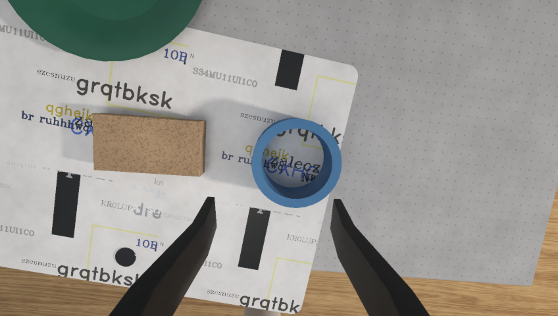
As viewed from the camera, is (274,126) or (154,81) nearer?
(274,126)

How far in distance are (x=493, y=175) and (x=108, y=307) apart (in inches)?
51.73

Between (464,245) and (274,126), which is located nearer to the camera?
(274,126)

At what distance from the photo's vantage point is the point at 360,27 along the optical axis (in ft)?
1.101

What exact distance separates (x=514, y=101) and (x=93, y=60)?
1.651ft

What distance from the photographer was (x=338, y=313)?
115.5 cm

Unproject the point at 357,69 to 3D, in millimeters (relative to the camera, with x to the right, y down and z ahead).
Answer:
(93, -105, 343)

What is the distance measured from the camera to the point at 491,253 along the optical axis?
1.273ft

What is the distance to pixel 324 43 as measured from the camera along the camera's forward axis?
13.26 inches

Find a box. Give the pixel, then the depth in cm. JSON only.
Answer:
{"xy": [149, 144], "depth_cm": 31.8}

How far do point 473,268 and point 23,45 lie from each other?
617 millimetres

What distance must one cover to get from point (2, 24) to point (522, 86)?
1.988 feet

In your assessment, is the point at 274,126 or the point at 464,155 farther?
the point at 464,155

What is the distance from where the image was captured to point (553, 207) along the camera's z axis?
1.119 metres

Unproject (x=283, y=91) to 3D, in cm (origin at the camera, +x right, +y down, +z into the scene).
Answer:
(0.5, -7.9, 34.1)

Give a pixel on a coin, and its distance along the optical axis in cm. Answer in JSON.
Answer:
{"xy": [125, 257], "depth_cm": 36.3}

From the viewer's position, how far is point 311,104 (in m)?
0.344

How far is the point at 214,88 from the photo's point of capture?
0.337 m

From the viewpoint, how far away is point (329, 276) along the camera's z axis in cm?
112.8
